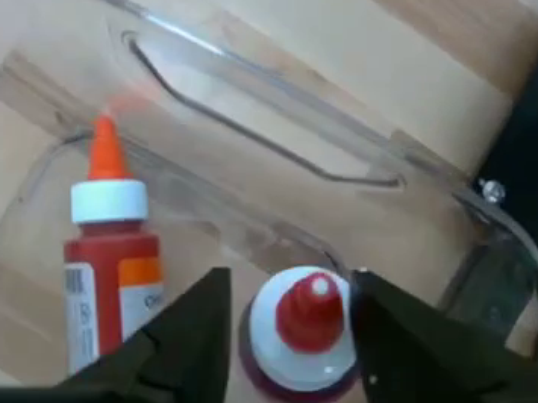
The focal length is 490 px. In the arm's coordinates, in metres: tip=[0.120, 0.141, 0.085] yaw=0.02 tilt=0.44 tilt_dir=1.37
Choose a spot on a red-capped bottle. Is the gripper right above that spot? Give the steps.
Red-capped bottle: at (294, 338)
Spot straight below the gripper: (294, 289)
Error right in the image ≈ 0.000 m
Error up in the image ≈ -0.011 m
Image right, in the arm's axes = (cos(yaw), sin(yaw)) = (cos(0.02), sin(0.02)) = (1.000, 0.020)
Image up, in the arm's axes = (-sin(yaw), cos(yaw)) = (-0.020, 1.000)
Move = error right × image right + error up × image up = 0.000 × (1.000, 0.020) + (-0.011) × (-0.020, 1.000) = (0.000, -0.011) m
Target = tip + move = (0.120, 0.141) + (0.000, -0.011) = (0.120, 0.130) m
Length of the move = √(0.000² + (-0.011)²) = 0.011 m
Lined up (within 0.02 m)? 0.011 < 0.02, so yes
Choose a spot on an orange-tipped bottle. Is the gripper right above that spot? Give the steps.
Orange-tipped bottle: at (112, 247)
Spot straight below the gripper: (294, 289)
Error right in the image ≈ -0.051 m
Error up in the image ≈ 0.008 m
Image right, in the arm's axes = (cos(yaw), sin(yaw)) = (cos(0.02), sin(0.02)) = (1.000, 0.020)
Image up, in the arm's axes = (-sin(yaw), cos(yaw)) = (-0.020, 1.000)
Move = error right × image right + error up × image up = -0.051 × (1.000, 0.020) + 0.008 × (-0.020, 1.000) = (-0.051, 0.007) m
Target = tip + move = (0.120, 0.141) + (-0.051, 0.007) = (0.069, 0.148) m
Length of the move = √((-0.051)² + 0.007²) = 0.051 m
Lined up (within 0.02 m)? 0.051 ≥ 0.02, so no
